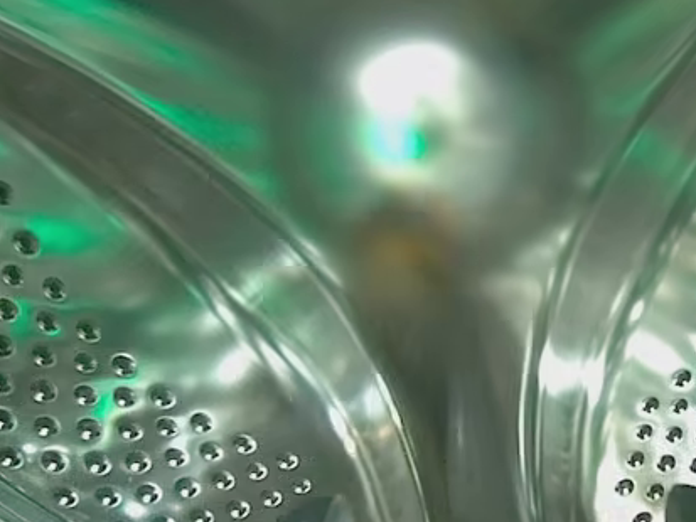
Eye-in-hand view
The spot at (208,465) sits 0.362 metres from the camera.
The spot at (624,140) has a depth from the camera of 0.289 metres.
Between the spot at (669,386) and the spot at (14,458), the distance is 0.269 metres.
